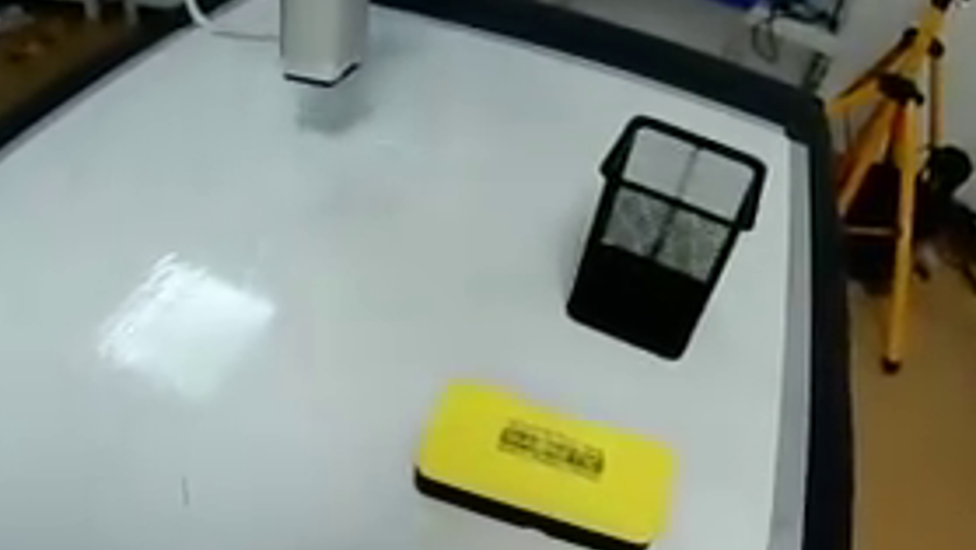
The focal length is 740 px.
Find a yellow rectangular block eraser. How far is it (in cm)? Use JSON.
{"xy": [512, 460], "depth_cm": 31.0}
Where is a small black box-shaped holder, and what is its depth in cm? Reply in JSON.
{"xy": [627, 303], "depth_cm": 39.8}
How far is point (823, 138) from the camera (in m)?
0.670
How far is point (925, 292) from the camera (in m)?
2.006
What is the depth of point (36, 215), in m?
0.386
